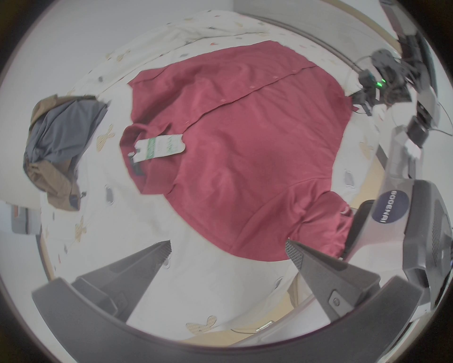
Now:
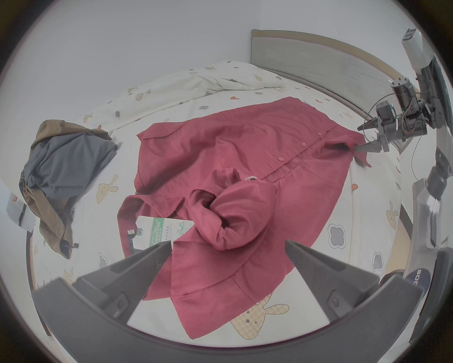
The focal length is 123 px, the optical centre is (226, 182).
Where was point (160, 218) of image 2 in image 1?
[153, 138]
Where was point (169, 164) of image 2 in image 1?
[157, 98]
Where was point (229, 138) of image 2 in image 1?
[207, 75]
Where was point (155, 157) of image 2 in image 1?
[145, 94]
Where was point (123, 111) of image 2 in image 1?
[106, 75]
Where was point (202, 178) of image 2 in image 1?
[185, 105]
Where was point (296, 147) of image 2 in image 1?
[268, 79]
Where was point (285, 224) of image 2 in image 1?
[252, 131]
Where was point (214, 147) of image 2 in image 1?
[194, 83]
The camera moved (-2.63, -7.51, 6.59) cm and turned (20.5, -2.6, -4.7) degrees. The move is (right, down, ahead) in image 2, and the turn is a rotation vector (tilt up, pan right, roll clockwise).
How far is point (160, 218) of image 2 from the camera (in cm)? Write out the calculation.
Same point in image 1: (153, 138)
Lens distortion: too large to triangulate
Estimated depth: about 16.6 cm
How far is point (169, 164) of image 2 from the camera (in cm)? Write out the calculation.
Same point in image 1: (157, 98)
Lens distortion: too large to triangulate
Estimated depth: about 20.8 cm
